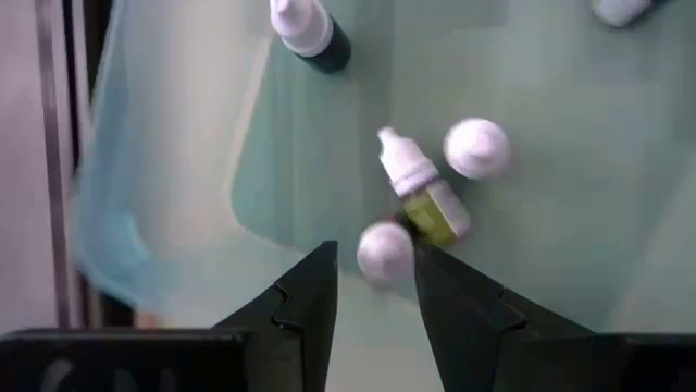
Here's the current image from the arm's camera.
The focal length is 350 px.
<question>Calculate the tool-frame translation, excluding approach, that aligns the gripper with the yellow-bodied bottle at (427, 195).</question>
<answer>Right 0.017 meters; up 0.014 meters.</answer>
<question>What's the offset between my fingertips and the white-capped bottle at (383, 250), per axis of my own frame?</question>
<answer>Right 0.000 meters; up 0.001 meters; forward 0.004 meters.</answer>
<question>how far in front of the tool tip is the yellow-bodied bottle at (427, 195), along the approach</question>
<answer>0.021 meters.</answer>
